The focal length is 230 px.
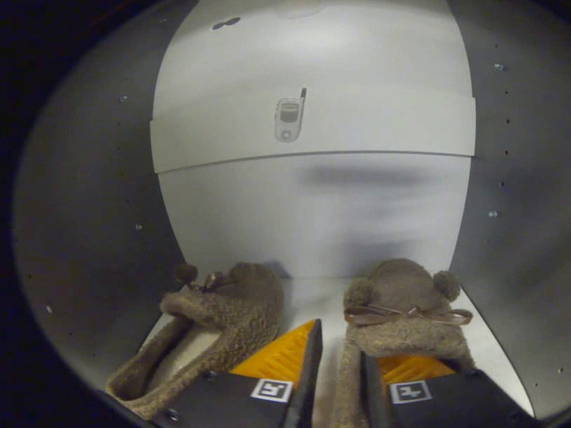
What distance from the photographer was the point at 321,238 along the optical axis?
0.757ft

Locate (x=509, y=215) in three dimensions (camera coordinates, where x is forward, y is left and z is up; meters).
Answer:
(0.110, -0.163, 0.003)

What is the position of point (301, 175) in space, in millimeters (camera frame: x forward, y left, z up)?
(209, -14, 41)

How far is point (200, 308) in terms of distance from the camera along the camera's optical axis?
0.127 metres

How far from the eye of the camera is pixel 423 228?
201mm

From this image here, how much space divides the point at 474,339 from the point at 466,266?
9.1 cm

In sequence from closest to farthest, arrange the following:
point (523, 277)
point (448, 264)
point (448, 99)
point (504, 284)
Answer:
1. point (523, 277)
2. point (504, 284)
3. point (448, 99)
4. point (448, 264)

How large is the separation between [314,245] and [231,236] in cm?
9.5

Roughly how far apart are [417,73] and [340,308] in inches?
10.84

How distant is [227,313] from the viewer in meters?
0.137

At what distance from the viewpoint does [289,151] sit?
0.666ft

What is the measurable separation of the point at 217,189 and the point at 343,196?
0.128 metres

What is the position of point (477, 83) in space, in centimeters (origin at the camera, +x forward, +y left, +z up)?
(12.3, -16.0, 15.2)

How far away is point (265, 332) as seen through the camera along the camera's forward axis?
0.498ft

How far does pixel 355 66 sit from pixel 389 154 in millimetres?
104

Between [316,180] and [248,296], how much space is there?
0.128 metres

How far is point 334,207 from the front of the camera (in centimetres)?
21.4

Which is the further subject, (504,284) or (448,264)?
(448,264)

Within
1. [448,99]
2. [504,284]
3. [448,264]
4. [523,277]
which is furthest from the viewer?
[448,264]

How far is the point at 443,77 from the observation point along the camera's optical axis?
0.459ft

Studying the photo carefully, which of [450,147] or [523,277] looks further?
[450,147]

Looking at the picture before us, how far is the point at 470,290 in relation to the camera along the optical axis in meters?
0.161

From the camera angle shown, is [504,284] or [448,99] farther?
[448,99]
